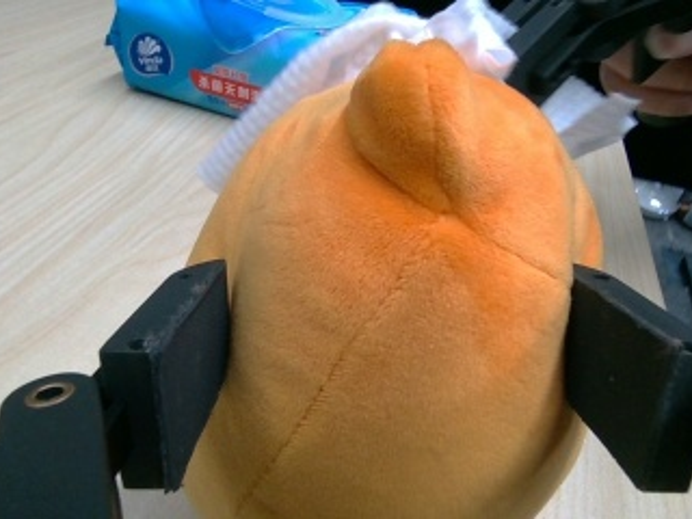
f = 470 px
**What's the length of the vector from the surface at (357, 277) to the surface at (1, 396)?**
16.1 cm

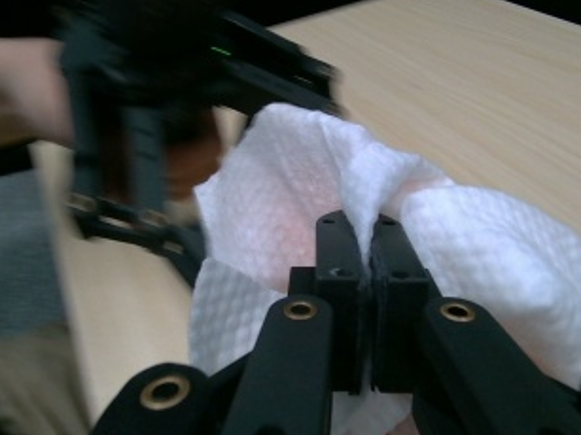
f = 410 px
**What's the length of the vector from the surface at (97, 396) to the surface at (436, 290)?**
20.2 cm

